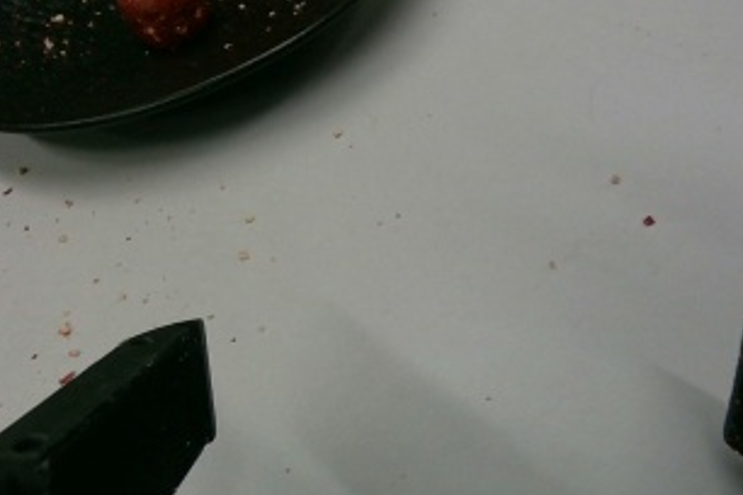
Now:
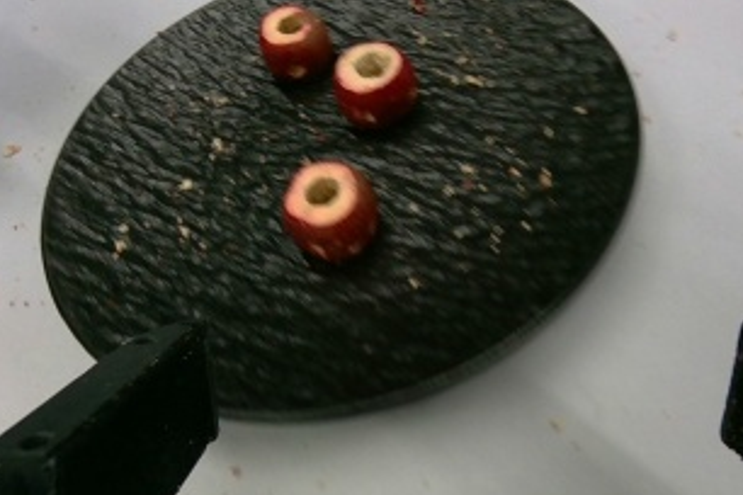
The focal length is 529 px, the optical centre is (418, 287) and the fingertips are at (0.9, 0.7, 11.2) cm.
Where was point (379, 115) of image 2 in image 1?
out of view
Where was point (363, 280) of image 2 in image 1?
[190, 56]
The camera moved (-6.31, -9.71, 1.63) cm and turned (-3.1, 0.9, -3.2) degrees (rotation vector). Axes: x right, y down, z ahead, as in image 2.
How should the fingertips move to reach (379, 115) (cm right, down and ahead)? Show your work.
Match in image 1: out of view, so can't triangulate
Depth by eye ≈ 19.1 cm
Right of the camera = (x - centre x) × depth / focal length = (379 - 418) × 19.1 / 529 = -1.4 cm
Down from the camera = (y - centre y) × depth / focal length = (115 - 287) × 19.1 / 529 = -6.2 cm
Offset = (right, down, depth) - fingertips = (-1.4, -6.2, 19.1) - (0.9, 0.7, 11.2) = (-2.3, -6.9, 7.9) cm
Between the fingers? no
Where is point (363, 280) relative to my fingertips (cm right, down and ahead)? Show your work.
Match in image 1: (190, 56)
Lens distortion: small
With the camera's turn undone = (190, 56) rotated by (3.1, -0.9, 3.2) degrees = (188, 6)
Parallax in y = 6 - 280 = -274 px
Pixels from centre = 6 - 287 = -281 px
Depth = (focal length × move down - pixels from centre × move ahead) / parallax = (529 × (-9.71) - (-281) × 1.63) / (-274) = (-5136.59 - (-458.03)) / (-274) = -4678.56 / (-274) = 17.1 cm
Right of the camera = (x - centre x) × depth / focal length = (363 - 418) × 17.1 / 529 = -1.8 cm
Down from the camera = (y - centre y) × depth / focal length = (280 - 287) × 17.1 / 529 = -0.2 cm
Offset = (right, down, depth) - fingertips = (-1.8, -0.2, 17.1) - (0.9, 0.7, 11.2) = (-2.7, -0.9, 5.9) cm
Between the fingers? no
